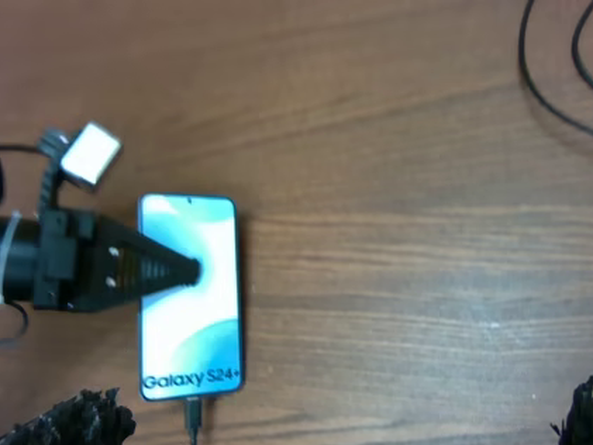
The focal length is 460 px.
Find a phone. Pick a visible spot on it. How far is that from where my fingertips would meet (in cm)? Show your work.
Where the fingertips would meet: pixel (344, 419), depth ≈ 9.5 cm
Phone: pixel (190, 316), depth ≈ 35.3 cm
Ahead = object depth - fingertip depth = 35.3 - 9.5 = 25.8 cm
Right of the fingertips ≈ -11.9 cm
Down from the fingertips ≈ 1.5 cm
Straight-line distance = √(ahead² + right² + down²) = √(25.8² + (-11.9)² + 1.5²) = 28.5 cm
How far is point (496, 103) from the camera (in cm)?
39.1
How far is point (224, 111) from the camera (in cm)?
46.6
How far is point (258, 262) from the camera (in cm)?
40.0
